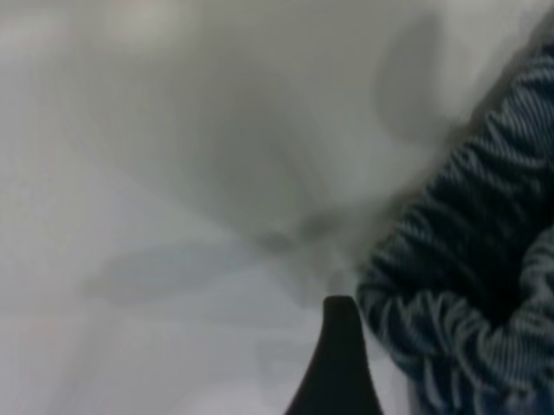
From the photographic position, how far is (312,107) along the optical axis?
123 millimetres

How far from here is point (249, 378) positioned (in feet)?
0.470

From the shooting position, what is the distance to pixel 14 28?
109 mm

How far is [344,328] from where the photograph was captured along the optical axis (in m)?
0.109

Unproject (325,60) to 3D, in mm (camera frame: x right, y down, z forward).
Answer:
(9, -34, 120)

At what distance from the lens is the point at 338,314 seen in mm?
115

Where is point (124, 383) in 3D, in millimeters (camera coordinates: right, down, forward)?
(-41, 44, 137)

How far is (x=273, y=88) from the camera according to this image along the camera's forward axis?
12.0cm

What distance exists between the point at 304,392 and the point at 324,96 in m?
0.067

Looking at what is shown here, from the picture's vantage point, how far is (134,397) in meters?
0.139

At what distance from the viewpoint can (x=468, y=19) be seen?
0.122 metres

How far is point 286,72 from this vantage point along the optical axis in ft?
0.390

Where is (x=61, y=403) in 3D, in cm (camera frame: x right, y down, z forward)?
(-5.6, 4.8, 13.6)
